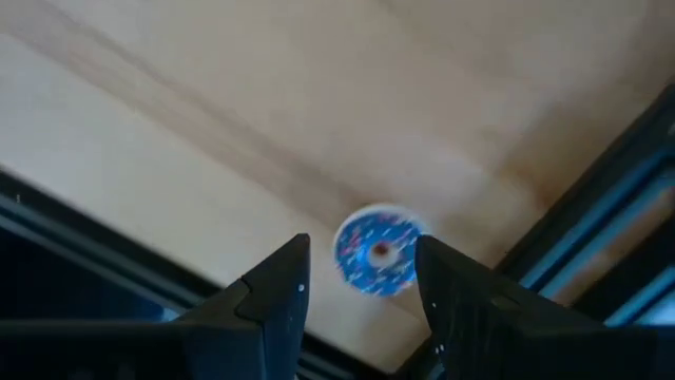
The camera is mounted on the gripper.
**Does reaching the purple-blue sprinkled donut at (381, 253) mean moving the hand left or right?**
right

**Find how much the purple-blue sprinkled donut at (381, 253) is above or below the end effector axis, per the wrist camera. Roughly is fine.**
down: 5 cm

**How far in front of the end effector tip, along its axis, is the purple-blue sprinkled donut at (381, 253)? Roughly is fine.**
8 cm

